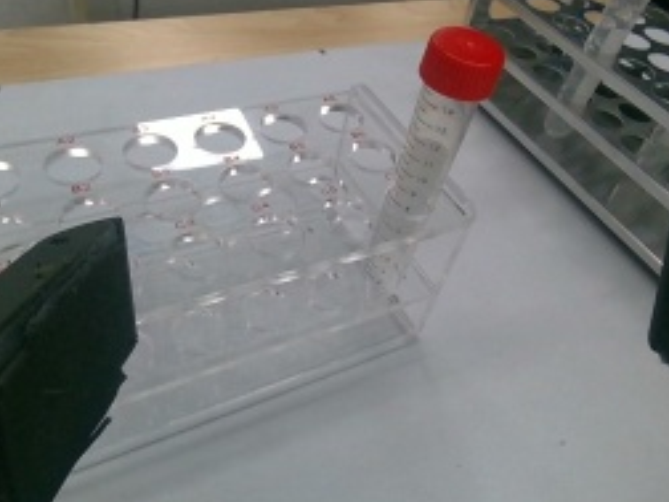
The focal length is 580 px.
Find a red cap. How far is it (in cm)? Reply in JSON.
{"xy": [463, 59], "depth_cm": 14.6}
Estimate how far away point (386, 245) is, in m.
0.179
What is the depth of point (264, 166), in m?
0.193
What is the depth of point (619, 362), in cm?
24.8
